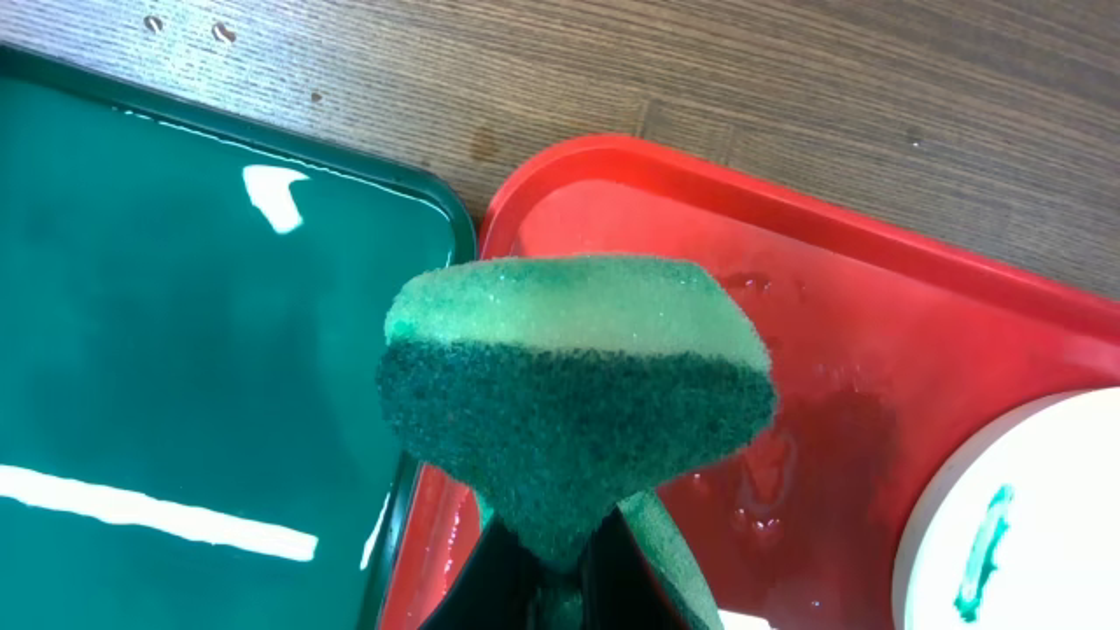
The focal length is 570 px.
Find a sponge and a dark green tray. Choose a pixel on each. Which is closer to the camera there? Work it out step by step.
Sponge: at (573, 378), depth ~ 6.6 cm
Dark green tray: at (196, 303), depth ~ 20.2 cm
Comparison: 6.6 < 20.2
Answer: sponge
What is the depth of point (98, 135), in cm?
18.9
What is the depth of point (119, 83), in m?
0.187
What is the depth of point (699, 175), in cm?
20.8
